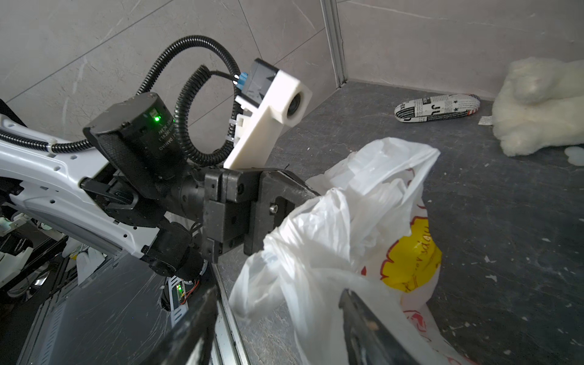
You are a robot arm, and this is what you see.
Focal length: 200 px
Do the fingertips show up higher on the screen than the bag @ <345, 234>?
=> No.
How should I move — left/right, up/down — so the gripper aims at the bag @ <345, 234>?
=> 3.5 centimeters to the right, 1.3 centimeters up.
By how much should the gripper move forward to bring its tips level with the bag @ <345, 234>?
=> 2.7 centimeters.
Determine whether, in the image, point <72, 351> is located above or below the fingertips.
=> Below.
